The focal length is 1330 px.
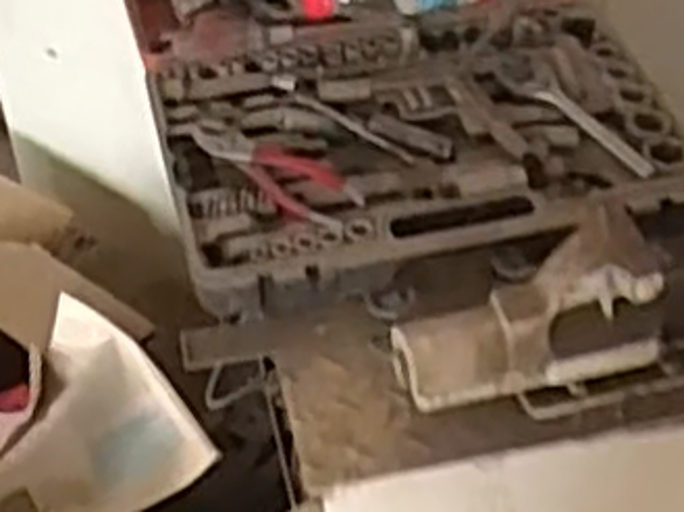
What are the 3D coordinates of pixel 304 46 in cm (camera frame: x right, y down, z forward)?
(-3.8, -21.1, 134.7)

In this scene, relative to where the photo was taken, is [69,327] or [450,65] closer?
[450,65]

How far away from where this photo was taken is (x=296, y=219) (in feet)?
3.801

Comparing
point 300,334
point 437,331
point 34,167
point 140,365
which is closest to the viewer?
point 437,331

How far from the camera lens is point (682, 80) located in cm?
174.5

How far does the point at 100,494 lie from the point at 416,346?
64.5 centimetres

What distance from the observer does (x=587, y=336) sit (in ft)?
3.331

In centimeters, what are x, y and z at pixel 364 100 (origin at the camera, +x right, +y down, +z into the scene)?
(2.2, -15.1, 129.5)

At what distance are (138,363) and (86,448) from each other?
0.418 ft

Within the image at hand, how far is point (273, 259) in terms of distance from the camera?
112.5cm

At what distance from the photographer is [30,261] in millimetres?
1783

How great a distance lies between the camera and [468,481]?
1043 mm

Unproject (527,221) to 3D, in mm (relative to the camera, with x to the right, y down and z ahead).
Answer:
(158, -29, 1129)

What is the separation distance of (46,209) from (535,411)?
119.8 cm

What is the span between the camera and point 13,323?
176.3cm

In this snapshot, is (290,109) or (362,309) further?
(290,109)

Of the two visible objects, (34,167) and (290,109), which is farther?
(34,167)

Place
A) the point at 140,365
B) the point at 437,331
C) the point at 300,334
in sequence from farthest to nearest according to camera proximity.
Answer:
the point at 140,365 > the point at 300,334 > the point at 437,331

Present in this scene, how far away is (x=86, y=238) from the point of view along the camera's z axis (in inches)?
88.41

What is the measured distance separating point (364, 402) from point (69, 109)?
3.776 feet

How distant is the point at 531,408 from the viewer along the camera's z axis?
1039 millimetres

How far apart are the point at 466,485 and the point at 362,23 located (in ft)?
1.735

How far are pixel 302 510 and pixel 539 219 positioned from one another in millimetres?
331
